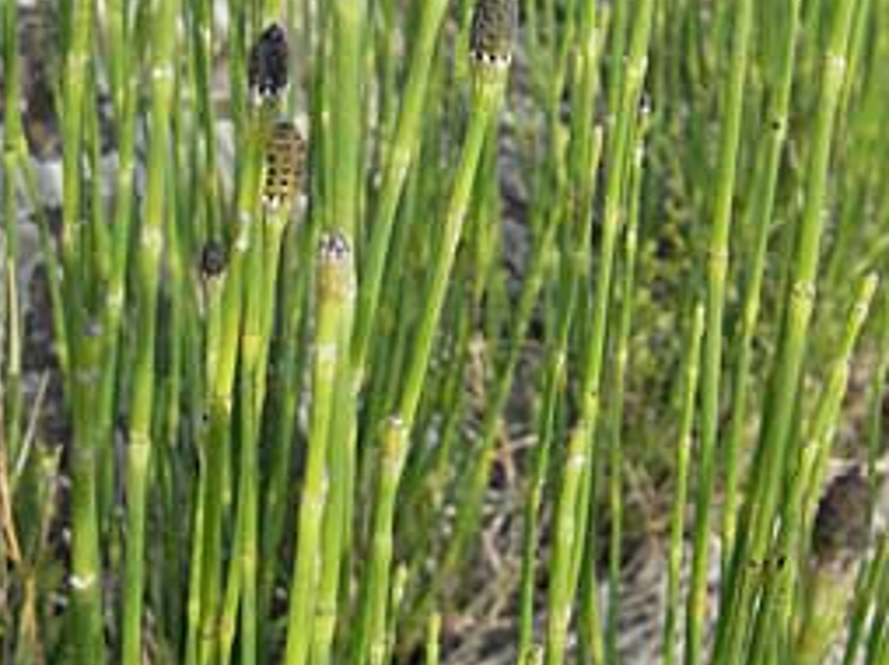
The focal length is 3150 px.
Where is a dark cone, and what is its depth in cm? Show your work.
Pixel: (841, 519)
Endpoints: (834, 561), (855, 467)
Size in pixels = √((855 - 834)² + (561 - 467)²) = 96 px
True size ≈ 1.1 cm
Distance = focal length · true size / size in pixels = 3150 · 1.1 / 96 = 36.1 cm
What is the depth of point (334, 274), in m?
0.367
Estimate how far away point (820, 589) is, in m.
0.358
